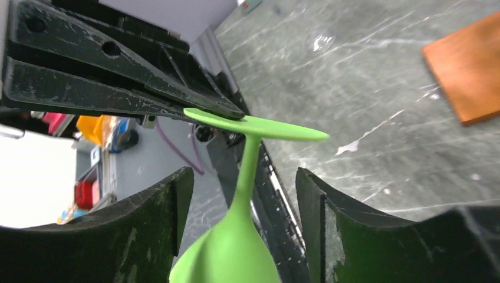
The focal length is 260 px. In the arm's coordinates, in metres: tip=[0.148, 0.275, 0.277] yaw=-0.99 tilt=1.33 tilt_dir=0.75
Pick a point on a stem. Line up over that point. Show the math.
Stem: at (240, 206)
Going straight down, the gripper lands at: (361, 217)
Error right in the image: about 0.002 m
Error up in the image: about -0.021 m, ignoring height (the point only appears above the landing spot because of the viewpoint)
Image right, in the arm's axes = (cos(yaw), sin(yaw)) = (cos(-0.99), sin(-0.99)) = (0.549, -0.836)
Image up, in the arm's axes = (-sin(yaw), cos(yaw)) = (0.836, 0.549)
Move = error right * image right + error up * image up = 0.002 * (0.549, -0.836) + (-0.021) * (0.836, 0.549) = (-0.016, -0.013) m
Goal = tip + move = (0.148, 0.275) + (-0.016, -0.013) = (0.132, 0.262) m
Length of the move = sqrt((-0.016)^2 + (-0.013)^2) = 0.021 m
Lined up to begin with (within 0.02 m)? 0.021 >= 0.02, so no
